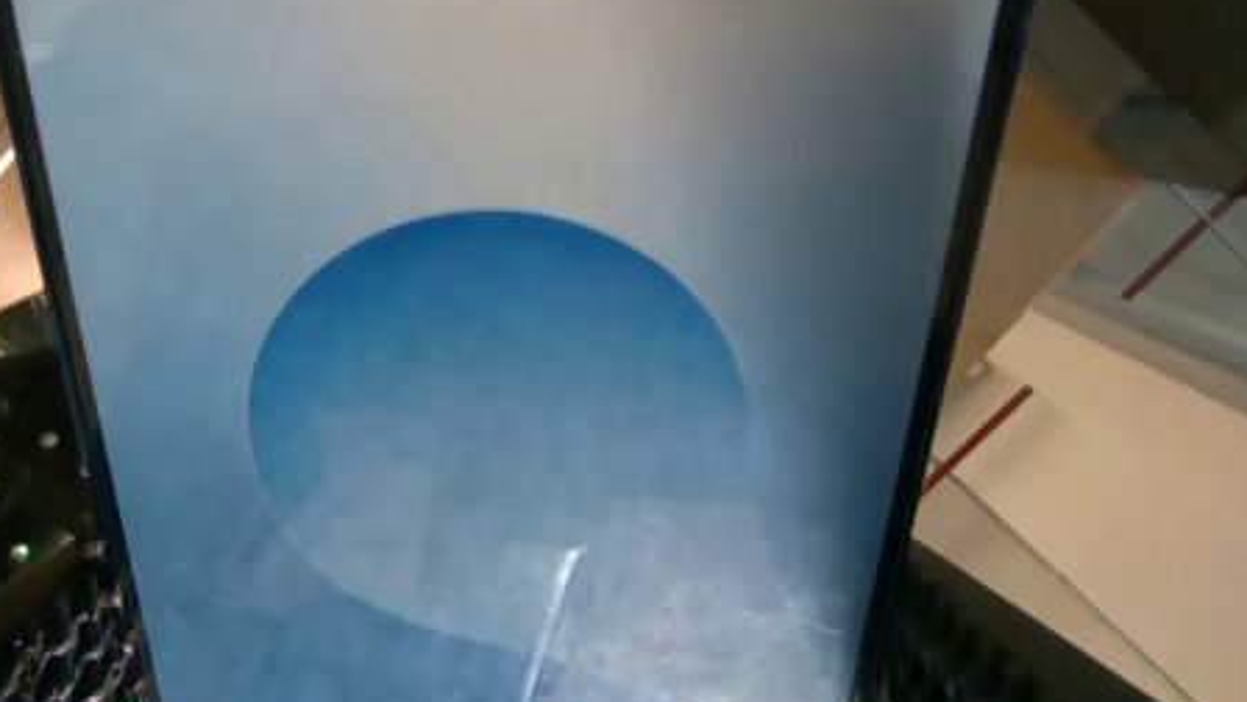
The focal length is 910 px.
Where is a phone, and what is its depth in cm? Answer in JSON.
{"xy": [507, 104], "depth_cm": 7.0}
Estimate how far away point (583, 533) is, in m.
0.084
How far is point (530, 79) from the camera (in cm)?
6.9
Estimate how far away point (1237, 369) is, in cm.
233.1
